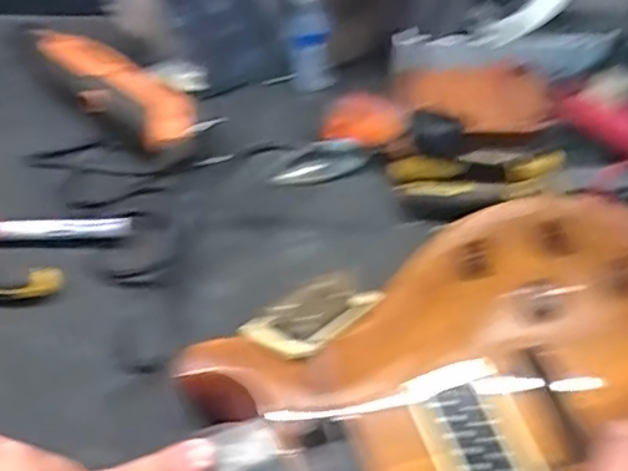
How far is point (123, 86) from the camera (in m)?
0.603
